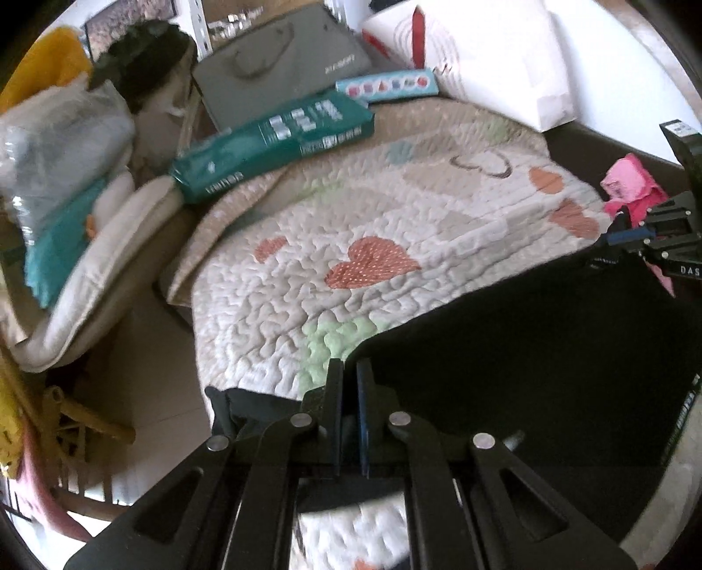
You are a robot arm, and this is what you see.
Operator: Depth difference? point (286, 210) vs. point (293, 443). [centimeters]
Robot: Around 30.9 centimeters deeper.
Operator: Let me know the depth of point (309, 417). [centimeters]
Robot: Estimated at 7.8 centimeters.
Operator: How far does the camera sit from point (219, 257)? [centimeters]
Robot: 33.5 centimeters.
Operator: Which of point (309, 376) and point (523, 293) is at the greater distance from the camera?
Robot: Point (309, 376) is further.
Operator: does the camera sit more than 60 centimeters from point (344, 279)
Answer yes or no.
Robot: No
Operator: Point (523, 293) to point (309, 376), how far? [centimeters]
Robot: 17.4 centimeters
